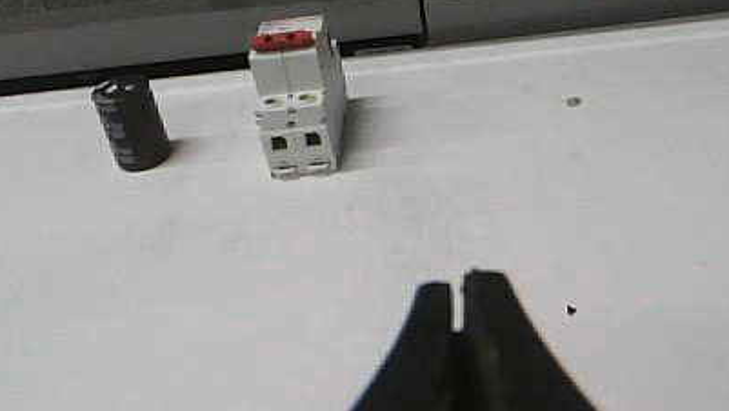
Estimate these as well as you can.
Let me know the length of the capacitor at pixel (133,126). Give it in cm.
5.2
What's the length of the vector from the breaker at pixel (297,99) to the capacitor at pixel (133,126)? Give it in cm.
9.5
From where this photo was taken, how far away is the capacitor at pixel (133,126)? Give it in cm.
47.8
